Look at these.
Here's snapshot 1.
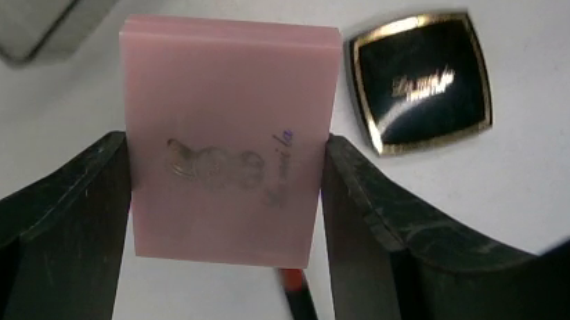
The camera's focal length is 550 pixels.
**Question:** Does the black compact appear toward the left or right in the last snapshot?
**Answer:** right

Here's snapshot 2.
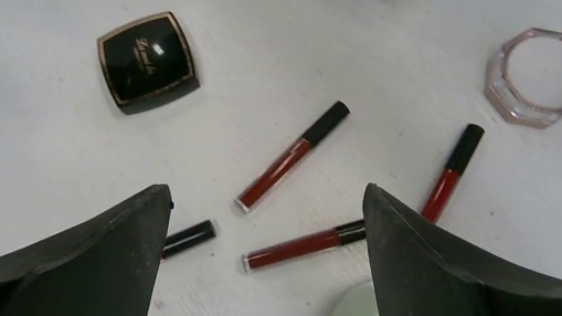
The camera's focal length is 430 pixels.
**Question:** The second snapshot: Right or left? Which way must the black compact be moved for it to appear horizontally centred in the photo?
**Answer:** right

